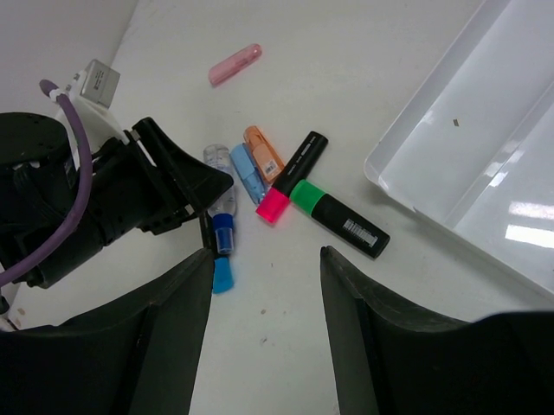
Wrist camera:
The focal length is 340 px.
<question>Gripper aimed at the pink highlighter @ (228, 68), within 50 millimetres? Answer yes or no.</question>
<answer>No.</answer>
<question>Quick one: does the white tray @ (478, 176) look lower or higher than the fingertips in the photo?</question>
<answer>Higher.</answer>
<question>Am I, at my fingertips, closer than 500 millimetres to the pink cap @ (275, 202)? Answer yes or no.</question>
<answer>Yes.</answer>
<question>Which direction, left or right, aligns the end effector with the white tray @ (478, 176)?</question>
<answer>Right.</answer>
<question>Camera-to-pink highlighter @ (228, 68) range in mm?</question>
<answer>About 461 millimetres.</answer>
